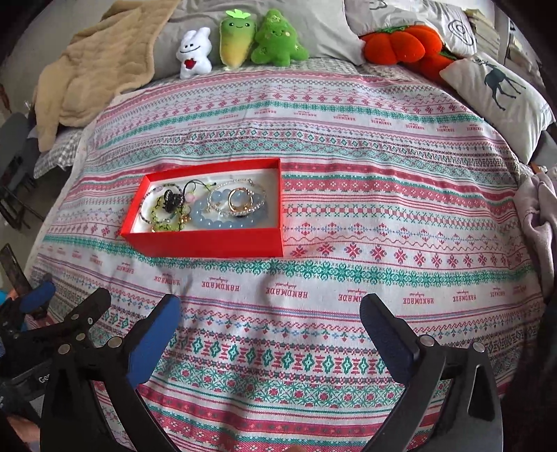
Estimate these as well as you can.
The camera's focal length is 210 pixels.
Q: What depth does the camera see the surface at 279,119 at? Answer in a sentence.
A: The z-distance from the camera to the surface at 279,119 is 0.336m.
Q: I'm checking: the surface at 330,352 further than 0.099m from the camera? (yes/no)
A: Yes.
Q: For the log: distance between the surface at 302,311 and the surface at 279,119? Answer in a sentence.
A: The vector from the surface at 302,311 to the surface at 279,119 has a length of 0.310m.
